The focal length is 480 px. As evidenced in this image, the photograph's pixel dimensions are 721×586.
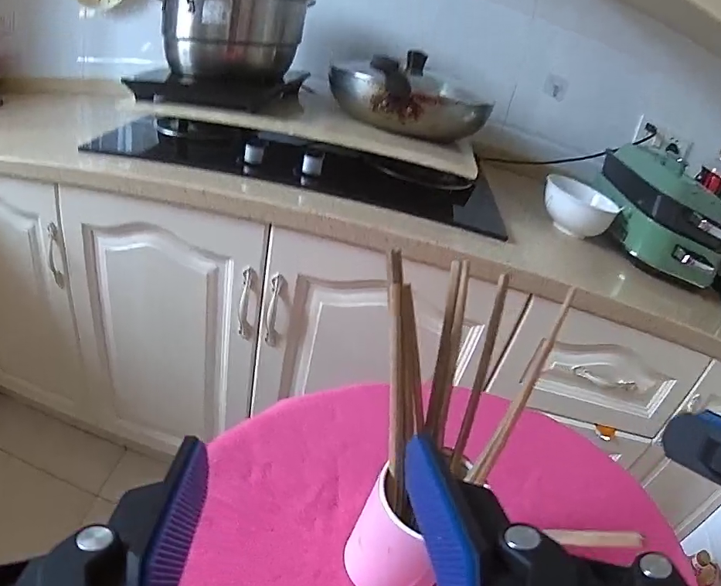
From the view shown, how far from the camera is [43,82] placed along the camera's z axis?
1.129 meters

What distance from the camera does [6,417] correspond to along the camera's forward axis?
1025mm

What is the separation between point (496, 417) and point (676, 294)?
52.5 centimetres

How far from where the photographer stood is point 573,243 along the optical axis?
0.805 m

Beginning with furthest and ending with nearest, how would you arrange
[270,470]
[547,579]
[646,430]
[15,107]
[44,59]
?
1. [44,59]
2. [15,107]
3. [646,430]
4. [270,470]
5. [547,579]

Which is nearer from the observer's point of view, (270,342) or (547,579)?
(547,579)

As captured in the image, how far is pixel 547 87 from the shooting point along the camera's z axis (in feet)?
3.360

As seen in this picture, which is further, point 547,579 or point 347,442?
point 347,442

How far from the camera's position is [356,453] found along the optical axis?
434 mm

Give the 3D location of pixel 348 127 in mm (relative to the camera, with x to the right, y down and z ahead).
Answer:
(-15, -289, 794)

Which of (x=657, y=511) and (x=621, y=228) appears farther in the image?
(x=621, y=228)

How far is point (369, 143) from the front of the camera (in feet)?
2.430

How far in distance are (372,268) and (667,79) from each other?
3.170ft

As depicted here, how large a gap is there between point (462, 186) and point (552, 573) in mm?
861

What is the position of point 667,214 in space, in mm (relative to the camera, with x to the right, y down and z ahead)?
(560, -150, 724)

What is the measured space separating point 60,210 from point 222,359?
41.4cm

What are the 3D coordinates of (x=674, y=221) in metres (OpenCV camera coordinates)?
(0.571, -0.137, 0.717)

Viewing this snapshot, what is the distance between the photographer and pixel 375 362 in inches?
31.48

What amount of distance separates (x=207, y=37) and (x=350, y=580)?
2.709ft

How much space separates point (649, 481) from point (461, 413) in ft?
2.314

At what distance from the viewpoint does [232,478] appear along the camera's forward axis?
379mm

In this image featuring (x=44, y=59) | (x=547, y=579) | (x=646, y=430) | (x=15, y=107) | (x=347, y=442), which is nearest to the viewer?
(x=547, y=579)

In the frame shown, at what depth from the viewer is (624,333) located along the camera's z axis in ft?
2.269
